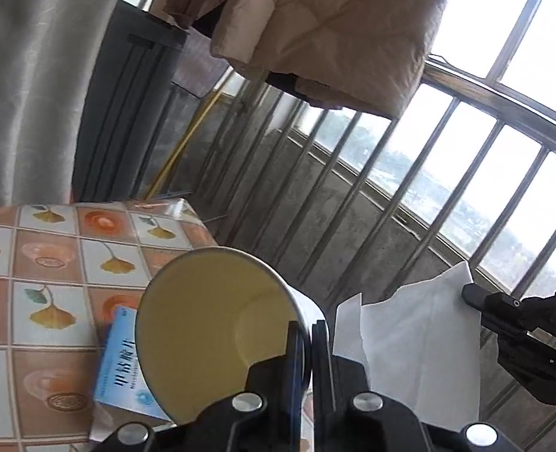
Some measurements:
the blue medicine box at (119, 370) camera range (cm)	28.7
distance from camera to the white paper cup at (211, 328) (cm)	14.2
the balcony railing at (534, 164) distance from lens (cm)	73.8
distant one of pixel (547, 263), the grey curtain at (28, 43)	pixel (547, 263)
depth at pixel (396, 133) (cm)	108.6
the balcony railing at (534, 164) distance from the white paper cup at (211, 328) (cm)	91.4
